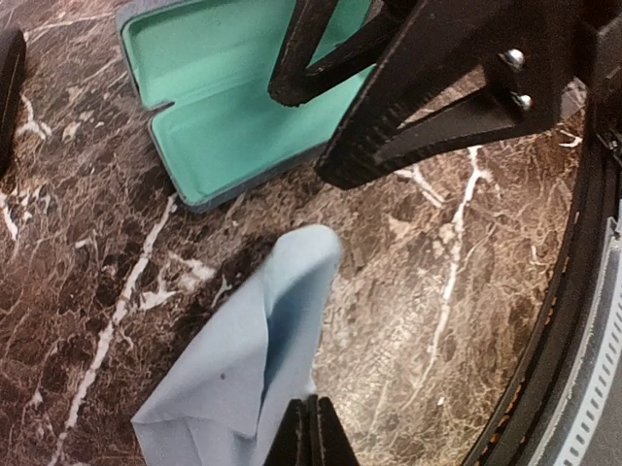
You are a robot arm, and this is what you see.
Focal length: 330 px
depth of the spot at pixel [494, 391]
(1) 0.26 m (2) 0.08 m (3) 0.17 m (4) 0.11 m
=> (3)
Are the camera and the spot at pixel [60, 246] separated by more than 0.092 m?
(1) No (2) Yes
=> (2)
Estimate, in the real 3D scene, the distance from the spot at pixel [387, 370] to the spot at pixel [60, 246].
(1) 0.37 m (2) 0.20 m
=> (2)
i need the depth for the spot at pixel [25, 97]
(1) 0.11 m (2) 0.18 m
=> (2)
I'm trying to figure out if the spot at pixel [387, 370] or the spot at pixel [323, 190] is closer to the camera. Which?
(1) the spot at pixel [387, 370] (2) the spot at pixel [323, 190]
=> (1)
Let me check the distance from the spot at pixel [485, 423] to the spot at pixel [494, 391].
(1) 0.04 m (2) 0.02 m
=> (2)
Under 0.4 m from the camera, the spot at pixel [165, 189]?
(1) No (2) Yes
=> (2)
Give me the depth of the spot at pixel [485, 423].
(1) 0.11 m (2) 0.25 m (3) 0.16 m (4) 0.07 m
=> (3)
